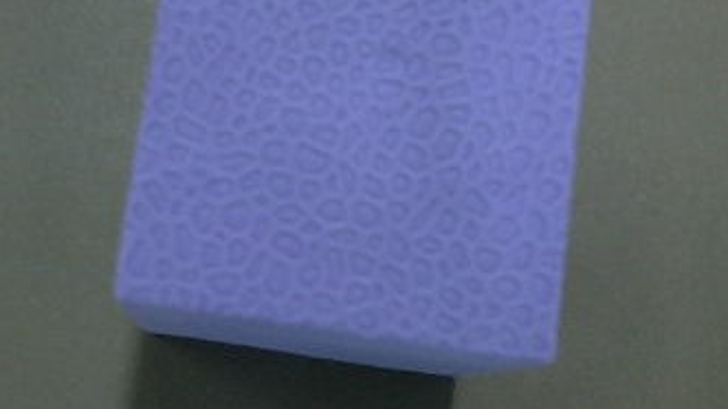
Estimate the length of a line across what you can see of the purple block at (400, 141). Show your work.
Physical size ≈ 6.0 cm
Opposite edges: (147, 104), (575, 168)
Apparent size = √((575 - 147)² + (168 - 104)²) = 433 px
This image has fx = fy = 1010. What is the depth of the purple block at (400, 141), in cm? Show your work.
Distance = focal length · physical size / apparent size = 1010 · 6.0 / 433 = 14.0 cm
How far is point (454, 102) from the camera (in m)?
0.140
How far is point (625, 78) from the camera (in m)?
0.205
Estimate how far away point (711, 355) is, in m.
0.198
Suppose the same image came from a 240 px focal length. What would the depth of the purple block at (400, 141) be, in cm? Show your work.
Distance = focal length · physical size / apparent size = 240 · 6.0 / 433 = 3.3 cm
